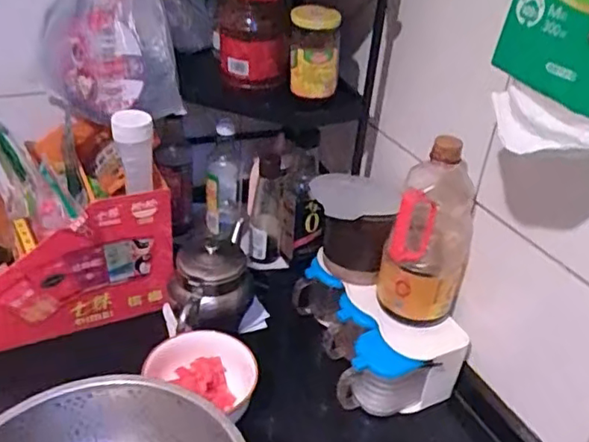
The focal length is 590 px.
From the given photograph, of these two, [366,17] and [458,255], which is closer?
[458,255]

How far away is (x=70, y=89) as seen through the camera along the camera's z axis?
3.119ft

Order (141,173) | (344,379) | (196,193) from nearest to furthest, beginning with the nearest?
(344,379) → (141,173) → (196,193)

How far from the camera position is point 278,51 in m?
0.899

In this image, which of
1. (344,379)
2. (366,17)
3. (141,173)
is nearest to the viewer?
(344,379)

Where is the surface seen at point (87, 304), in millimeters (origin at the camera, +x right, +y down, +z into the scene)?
(-316, 127, 902)

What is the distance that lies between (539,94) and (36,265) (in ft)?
2.222

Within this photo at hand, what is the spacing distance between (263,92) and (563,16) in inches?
20.56

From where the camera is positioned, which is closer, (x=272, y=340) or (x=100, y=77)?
(x=100, y=77)

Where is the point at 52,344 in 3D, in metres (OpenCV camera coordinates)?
(-0.377, 0.193, 0.921)

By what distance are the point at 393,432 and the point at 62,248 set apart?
53.4cm

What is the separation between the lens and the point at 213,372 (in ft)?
2.642

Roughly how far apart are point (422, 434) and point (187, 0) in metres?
0.805

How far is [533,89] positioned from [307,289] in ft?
1.639

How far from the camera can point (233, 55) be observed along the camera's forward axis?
2.968 feet

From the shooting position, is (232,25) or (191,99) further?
(191,99)

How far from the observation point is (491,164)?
77.7 cm

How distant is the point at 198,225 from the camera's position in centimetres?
118.5

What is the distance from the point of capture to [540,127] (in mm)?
556

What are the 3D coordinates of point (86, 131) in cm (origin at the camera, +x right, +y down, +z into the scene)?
(-35.9, -15.4, 101.4)

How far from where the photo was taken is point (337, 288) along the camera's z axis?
0.953 m

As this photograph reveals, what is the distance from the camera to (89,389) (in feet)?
1.649

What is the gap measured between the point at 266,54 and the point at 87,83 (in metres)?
0.280
